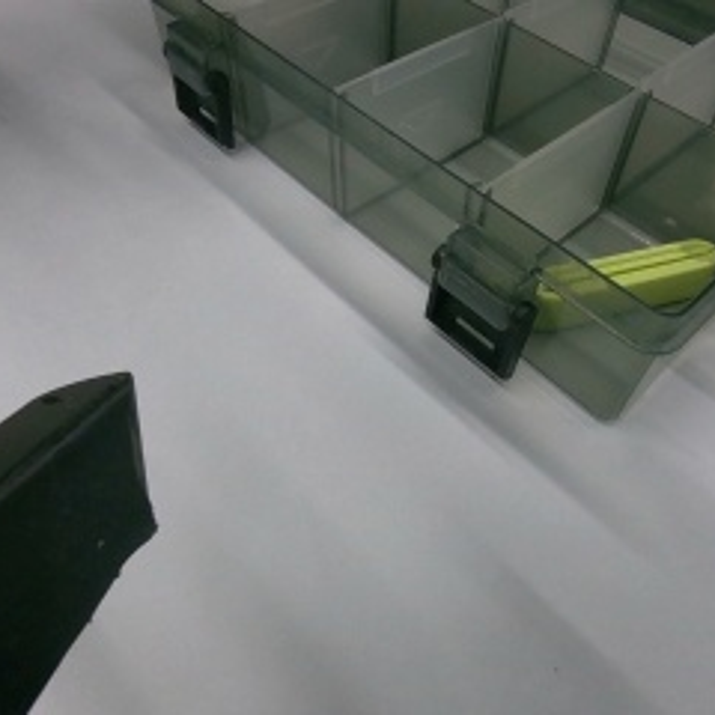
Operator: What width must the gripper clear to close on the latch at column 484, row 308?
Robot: About 2.8 cm.
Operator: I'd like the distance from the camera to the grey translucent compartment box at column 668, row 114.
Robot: About 16.5 cm.
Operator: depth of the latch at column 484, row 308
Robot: About 14.5 cm.
